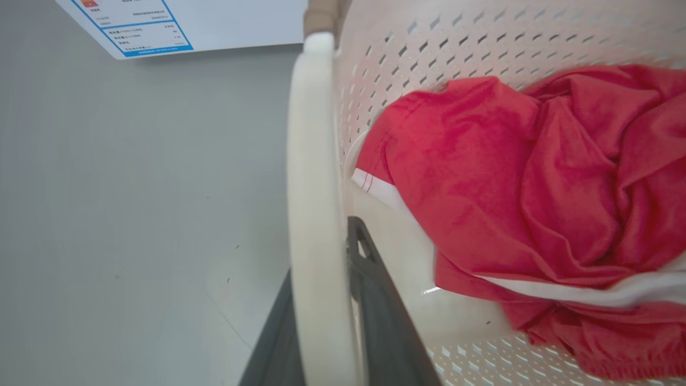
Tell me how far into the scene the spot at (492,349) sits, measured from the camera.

194 mm.

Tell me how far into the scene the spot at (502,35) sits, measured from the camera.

167 mm.

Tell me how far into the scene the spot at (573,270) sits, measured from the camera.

176 mm.

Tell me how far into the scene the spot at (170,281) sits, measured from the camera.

219 mm.

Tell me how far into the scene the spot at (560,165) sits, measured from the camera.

186 mm.

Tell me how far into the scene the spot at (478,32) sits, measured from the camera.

163 mm.

